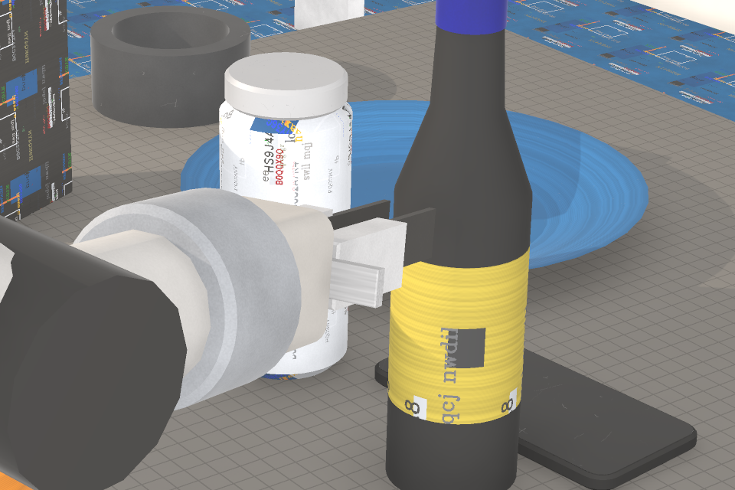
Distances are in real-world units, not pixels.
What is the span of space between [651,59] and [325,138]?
3.103 m

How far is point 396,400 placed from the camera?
0.992 meters

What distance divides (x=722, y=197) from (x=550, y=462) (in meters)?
0.358

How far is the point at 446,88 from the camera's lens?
935 millimetres

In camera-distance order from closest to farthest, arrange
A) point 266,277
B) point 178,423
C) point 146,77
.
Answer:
1. point 266,277
2. point 178,423
3. point 146,77

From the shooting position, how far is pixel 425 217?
0.921 meters

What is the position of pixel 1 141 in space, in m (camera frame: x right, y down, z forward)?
(-0.203, -0.058, 1.242)

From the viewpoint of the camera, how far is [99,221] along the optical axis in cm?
76.6

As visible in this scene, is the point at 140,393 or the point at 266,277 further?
the point at 266,277

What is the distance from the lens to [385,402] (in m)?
1.082

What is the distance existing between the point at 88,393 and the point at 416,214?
267 millimetres

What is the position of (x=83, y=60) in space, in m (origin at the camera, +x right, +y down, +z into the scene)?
(-0.509, -0.330, 4.011)

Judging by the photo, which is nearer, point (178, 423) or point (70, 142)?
point (178, 423)

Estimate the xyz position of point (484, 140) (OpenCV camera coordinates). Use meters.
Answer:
(0.049, -0.044, 0.939)

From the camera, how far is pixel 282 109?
1041 millimetres

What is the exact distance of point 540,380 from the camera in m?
1.090

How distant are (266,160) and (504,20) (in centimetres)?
16.8

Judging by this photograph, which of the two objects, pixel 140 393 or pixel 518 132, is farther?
pixel 518 132

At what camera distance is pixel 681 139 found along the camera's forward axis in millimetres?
1419

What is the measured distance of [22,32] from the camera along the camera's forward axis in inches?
48.72

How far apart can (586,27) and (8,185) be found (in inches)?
121.58

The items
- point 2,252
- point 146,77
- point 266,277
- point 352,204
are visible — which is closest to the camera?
point 2,252

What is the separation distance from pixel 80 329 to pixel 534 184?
2.272 ft
